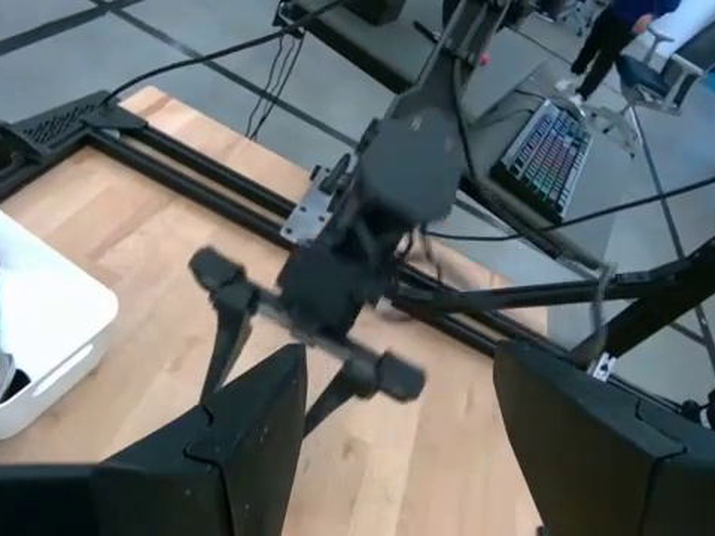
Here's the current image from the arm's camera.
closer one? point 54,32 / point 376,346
point 376,346
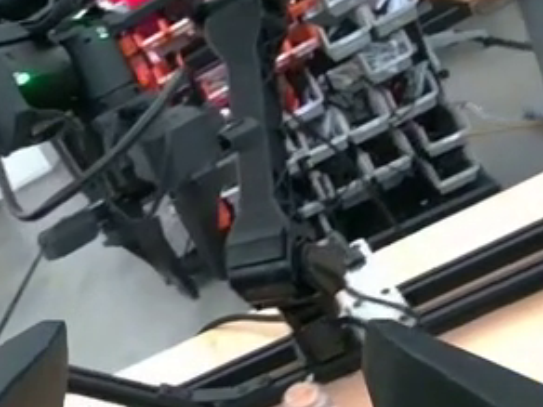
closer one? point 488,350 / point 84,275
point 488,350
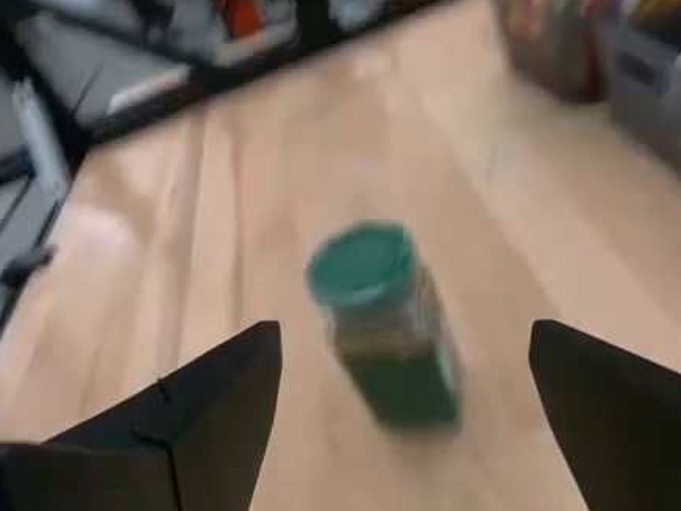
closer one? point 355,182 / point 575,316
point 575,316
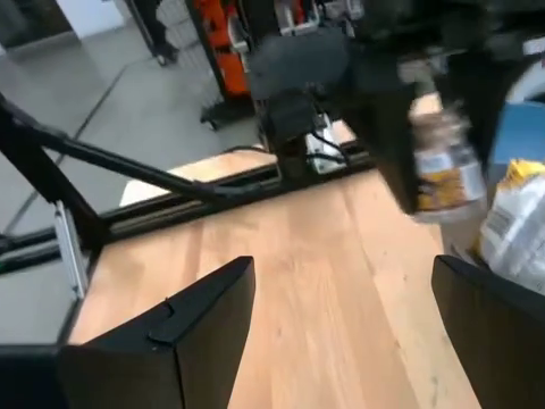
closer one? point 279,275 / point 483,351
point 483,351
